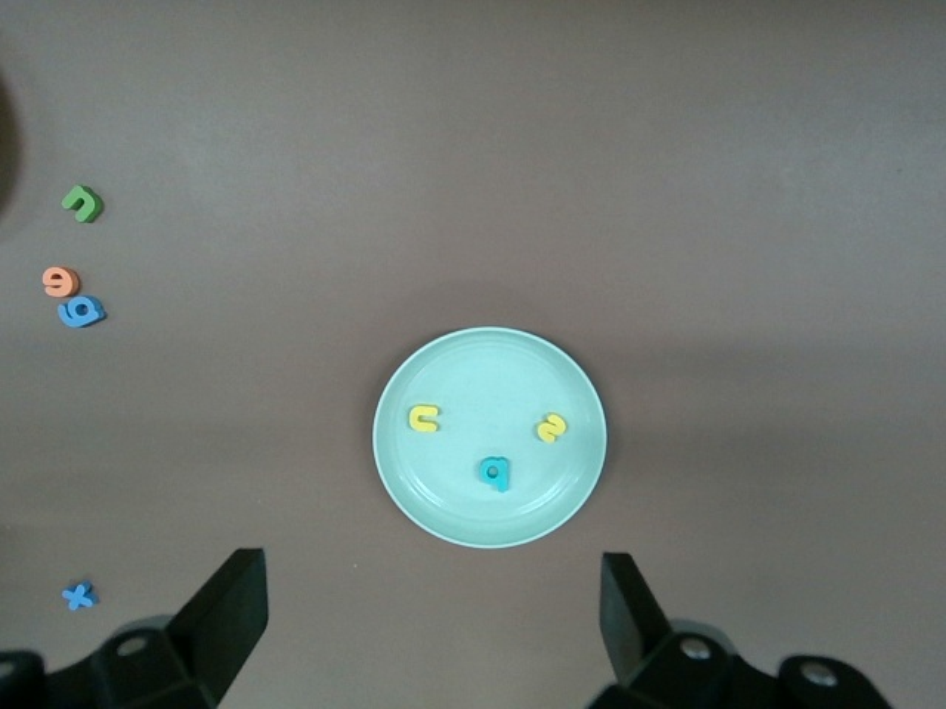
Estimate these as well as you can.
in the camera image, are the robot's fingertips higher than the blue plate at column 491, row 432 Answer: No.
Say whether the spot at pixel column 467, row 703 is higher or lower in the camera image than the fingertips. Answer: In the camera image, the spot at pixel column 467, row 703 appears lower than the fingertips.
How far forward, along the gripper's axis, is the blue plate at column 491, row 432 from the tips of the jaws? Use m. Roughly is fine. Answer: Estimated 0.34 m.
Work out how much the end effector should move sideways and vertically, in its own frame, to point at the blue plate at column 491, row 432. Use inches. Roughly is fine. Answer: Go 1 in to the right and 2 in down.
